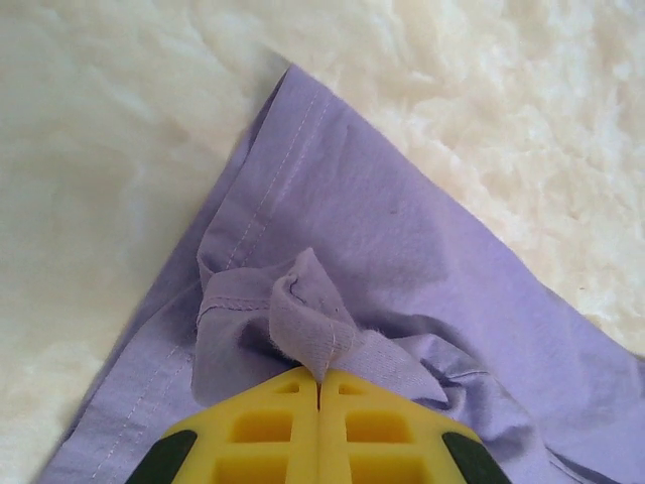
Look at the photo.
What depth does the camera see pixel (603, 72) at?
28.7 cm or so.
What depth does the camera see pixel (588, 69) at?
28.1 cm or so.
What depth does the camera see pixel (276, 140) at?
17.2 cm or so.
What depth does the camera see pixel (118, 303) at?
14.6 cm or so.
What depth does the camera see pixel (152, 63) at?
15.9 cm or so.
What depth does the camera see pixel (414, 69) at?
21.5 cm or so.
